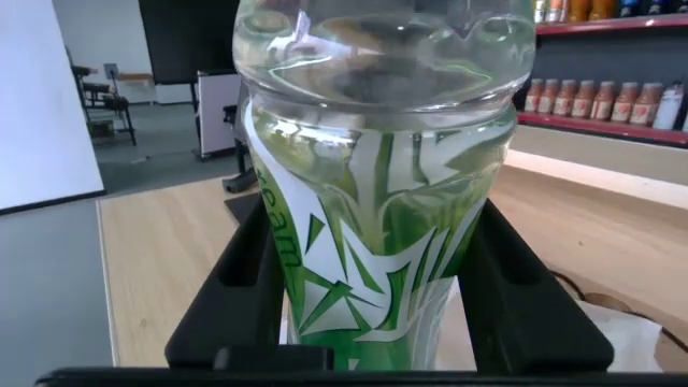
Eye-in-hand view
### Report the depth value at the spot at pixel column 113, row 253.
53.6cm, roughly.

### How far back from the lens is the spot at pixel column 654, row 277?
About 38.2cm from the camera.

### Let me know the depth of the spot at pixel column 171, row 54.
277.3cm.

